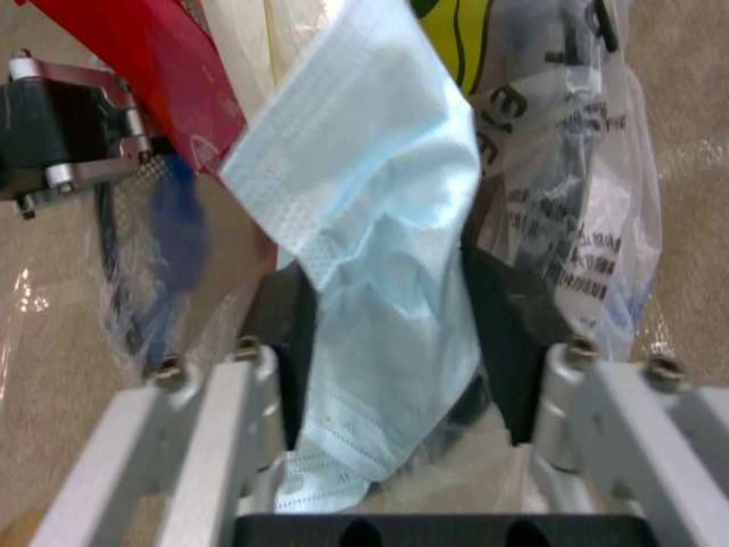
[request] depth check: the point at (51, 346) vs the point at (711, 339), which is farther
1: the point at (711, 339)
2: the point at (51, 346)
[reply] 2: the point at (51, 346)
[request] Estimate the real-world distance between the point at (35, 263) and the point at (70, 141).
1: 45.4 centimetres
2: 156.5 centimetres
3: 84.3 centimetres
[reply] 3: 84.3 centimetres
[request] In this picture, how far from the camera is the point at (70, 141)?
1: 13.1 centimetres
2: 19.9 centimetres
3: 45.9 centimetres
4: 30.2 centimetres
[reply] 1: 13.1 centimetres
